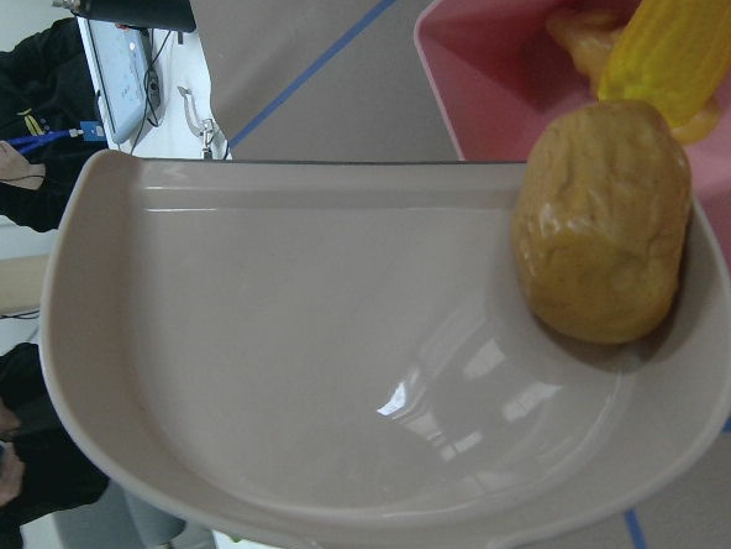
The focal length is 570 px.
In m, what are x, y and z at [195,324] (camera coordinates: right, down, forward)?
(-0.069, 0.020, 0.231)

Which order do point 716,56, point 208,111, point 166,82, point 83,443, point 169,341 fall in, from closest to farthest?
point 83,443 < point 169,341 < point 716,56 < point 208,111 < point 166,82

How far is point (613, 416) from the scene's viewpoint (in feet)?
0.679

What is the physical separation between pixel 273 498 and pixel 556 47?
1.173 feet

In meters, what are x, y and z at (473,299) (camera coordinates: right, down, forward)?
(0.044, 0.010, 0.234)

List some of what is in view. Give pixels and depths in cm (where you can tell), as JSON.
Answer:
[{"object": "potato", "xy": [604, 220]}, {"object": "beige dustpan", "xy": [309, 338], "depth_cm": 22.8}]

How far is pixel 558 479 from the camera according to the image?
0.636 ft

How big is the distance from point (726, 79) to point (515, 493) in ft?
0.928

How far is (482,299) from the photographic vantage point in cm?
23.4

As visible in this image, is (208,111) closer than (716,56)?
No

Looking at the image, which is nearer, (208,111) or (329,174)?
(329,174)

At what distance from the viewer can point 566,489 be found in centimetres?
18.6

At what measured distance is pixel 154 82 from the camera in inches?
44.05

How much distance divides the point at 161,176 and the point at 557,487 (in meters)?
0.207

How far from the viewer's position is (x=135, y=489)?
0.552ft

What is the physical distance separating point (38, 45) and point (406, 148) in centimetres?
158.4

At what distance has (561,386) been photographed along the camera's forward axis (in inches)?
8.56

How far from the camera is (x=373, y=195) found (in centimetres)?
25.1
